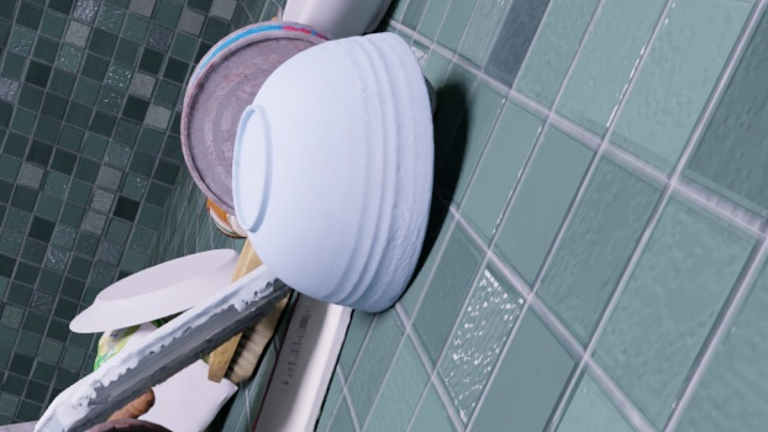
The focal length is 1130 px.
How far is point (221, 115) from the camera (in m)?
0.727
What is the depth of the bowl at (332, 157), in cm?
60.6
